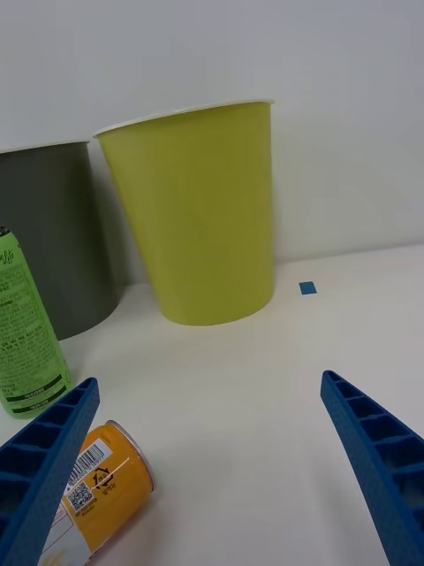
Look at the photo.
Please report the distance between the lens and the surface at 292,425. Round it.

Its depth is about 26 cm.

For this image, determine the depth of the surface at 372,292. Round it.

Its depth is about 42 cm.

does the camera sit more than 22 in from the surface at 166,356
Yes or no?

No

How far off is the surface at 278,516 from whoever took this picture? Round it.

I'd say 20 cm.

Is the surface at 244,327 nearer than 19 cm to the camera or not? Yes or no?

No

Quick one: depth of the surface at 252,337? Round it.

38 cm or so.

